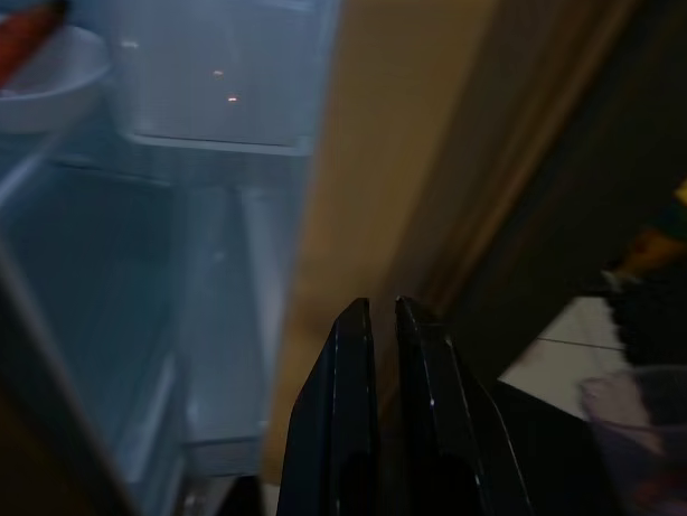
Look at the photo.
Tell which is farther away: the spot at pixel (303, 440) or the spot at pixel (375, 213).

spot at pixel (375, 213)

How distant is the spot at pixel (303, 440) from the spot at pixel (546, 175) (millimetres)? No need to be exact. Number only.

74

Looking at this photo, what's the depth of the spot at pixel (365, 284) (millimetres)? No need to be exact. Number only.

129

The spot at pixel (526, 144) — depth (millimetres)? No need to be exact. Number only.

97

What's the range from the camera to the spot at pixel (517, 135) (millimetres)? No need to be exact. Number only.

97

